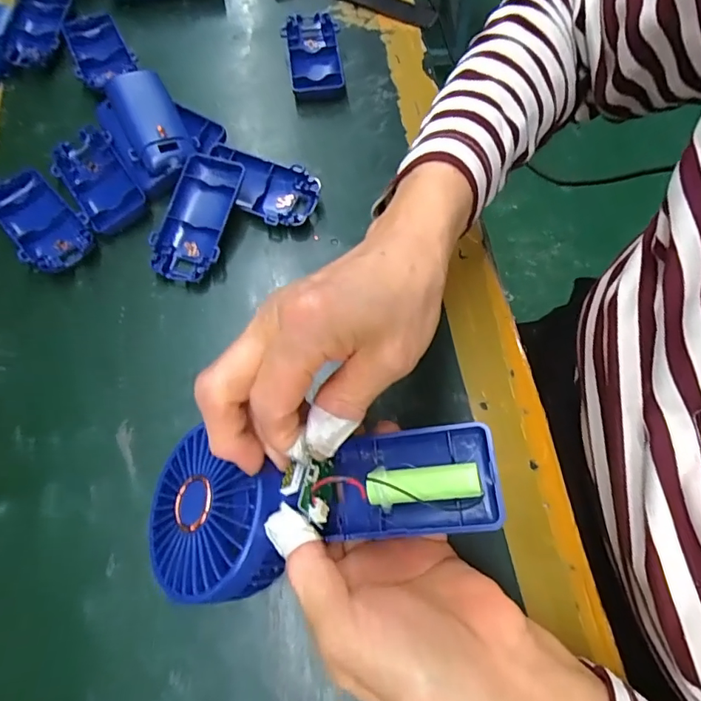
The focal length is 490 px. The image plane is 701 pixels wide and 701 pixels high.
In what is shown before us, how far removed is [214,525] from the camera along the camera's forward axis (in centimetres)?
22.6

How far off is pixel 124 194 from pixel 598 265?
116.6 cm

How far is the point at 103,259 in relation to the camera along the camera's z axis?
36.0 centimetres

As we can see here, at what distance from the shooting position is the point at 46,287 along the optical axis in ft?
1.138

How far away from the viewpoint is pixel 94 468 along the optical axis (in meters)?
0.295

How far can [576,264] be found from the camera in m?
1.218

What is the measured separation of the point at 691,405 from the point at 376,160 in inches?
11.01

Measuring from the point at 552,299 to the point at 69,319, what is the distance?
1092mm

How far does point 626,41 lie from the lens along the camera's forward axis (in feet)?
0.792

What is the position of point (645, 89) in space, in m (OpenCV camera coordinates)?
(0.156, -0.138, 0.257)

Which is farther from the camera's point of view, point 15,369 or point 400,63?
point 400,63

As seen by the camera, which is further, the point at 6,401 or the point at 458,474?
the point at 6,401

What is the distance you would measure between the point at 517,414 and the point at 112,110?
1.247 feet

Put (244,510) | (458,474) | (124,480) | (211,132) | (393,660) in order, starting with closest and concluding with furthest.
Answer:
(393,660), (458,474), (244,510), (124,480), (211,132)

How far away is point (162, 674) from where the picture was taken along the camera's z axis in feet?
0.845

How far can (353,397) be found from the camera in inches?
7.83

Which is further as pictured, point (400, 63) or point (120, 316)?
point (400, 63)

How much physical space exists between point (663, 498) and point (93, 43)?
552 mm

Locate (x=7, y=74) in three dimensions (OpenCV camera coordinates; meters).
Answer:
(-0.301, -0.242, 0.426)

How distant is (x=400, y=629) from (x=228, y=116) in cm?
38.5

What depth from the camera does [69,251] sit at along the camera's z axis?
356 mm

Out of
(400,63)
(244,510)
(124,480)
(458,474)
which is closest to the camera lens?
(458,474)

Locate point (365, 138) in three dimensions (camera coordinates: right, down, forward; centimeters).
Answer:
(1.2, -17.2, 39.4)
